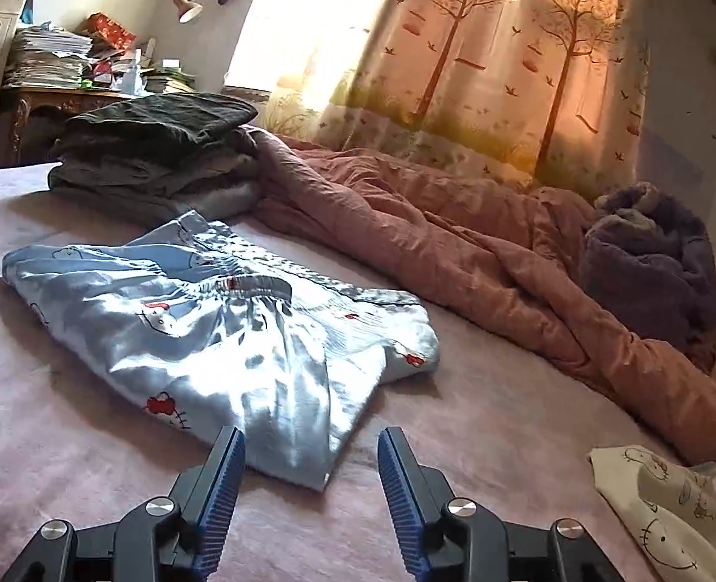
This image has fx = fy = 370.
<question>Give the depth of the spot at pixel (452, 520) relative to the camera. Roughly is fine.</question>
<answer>about 70 millimetres</answer>
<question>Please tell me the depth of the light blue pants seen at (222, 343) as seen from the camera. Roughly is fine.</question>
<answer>about 201 millimetres</answer>
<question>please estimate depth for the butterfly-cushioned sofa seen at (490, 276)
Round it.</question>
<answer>There isn't a butterfly-cushioned sofa in this view.</answer>
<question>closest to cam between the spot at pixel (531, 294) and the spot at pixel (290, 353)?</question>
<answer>the spot at pixel (290, 353)</answer>
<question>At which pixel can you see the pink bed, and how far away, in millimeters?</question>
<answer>(10, 416), 113 millimetres</answer>
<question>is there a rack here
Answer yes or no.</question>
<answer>no</answer>
